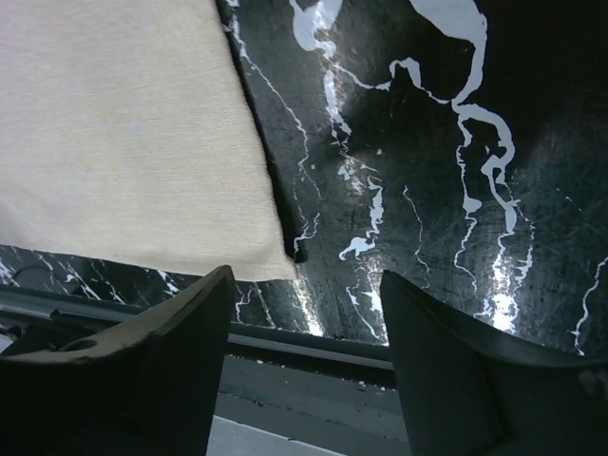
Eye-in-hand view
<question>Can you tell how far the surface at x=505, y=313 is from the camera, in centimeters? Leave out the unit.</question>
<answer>17.8</answer>
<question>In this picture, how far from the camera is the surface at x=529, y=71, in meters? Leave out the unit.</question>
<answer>0.117</answer>
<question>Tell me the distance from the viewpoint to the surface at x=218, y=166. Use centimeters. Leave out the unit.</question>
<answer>19.2</answer>
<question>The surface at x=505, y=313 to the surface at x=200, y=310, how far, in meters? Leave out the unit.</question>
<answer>0.145</answer>
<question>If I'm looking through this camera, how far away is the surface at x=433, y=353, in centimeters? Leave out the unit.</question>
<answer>8.7</answer>
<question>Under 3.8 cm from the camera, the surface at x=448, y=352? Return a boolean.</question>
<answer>False</answer>
